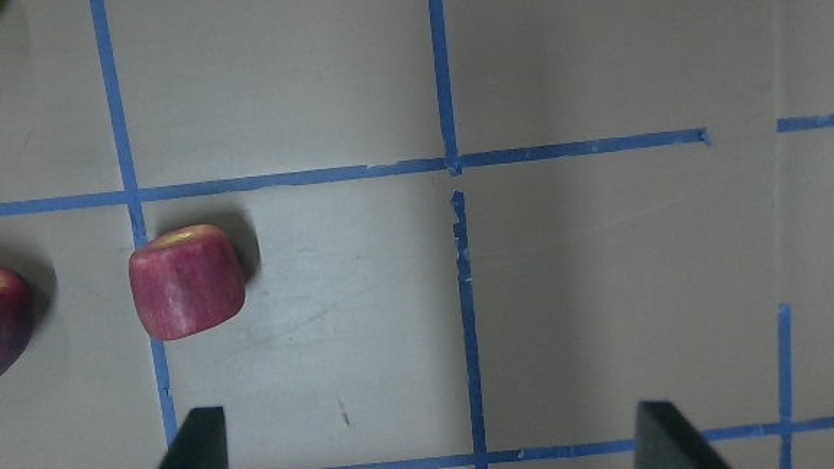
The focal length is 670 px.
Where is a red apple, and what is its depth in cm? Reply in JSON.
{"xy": [186, 275], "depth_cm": 44.1}
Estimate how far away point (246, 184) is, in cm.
49.6
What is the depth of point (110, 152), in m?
0.493
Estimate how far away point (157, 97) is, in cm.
48.6
